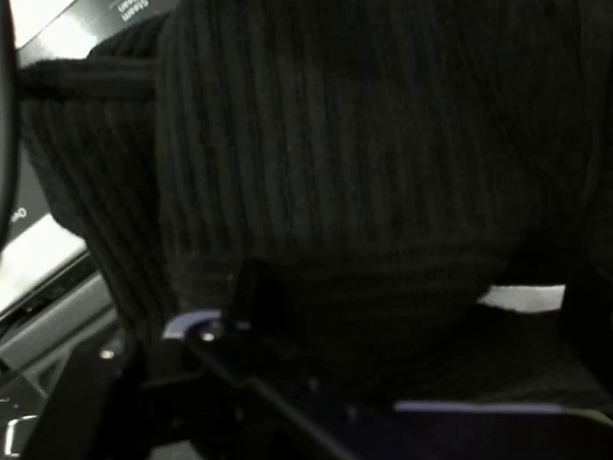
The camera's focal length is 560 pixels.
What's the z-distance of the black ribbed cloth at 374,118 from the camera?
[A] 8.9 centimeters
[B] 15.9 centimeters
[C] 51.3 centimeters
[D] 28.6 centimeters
B
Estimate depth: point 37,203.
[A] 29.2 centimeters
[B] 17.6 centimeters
A
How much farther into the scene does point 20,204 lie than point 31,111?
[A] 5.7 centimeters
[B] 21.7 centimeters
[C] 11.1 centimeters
C
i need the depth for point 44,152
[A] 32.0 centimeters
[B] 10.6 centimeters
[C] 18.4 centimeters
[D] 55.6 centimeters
C
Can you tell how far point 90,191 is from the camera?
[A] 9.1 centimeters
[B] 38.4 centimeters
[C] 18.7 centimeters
C
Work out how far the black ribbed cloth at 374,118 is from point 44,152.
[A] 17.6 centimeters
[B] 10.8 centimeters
B
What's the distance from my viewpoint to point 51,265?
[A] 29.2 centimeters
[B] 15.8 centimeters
A
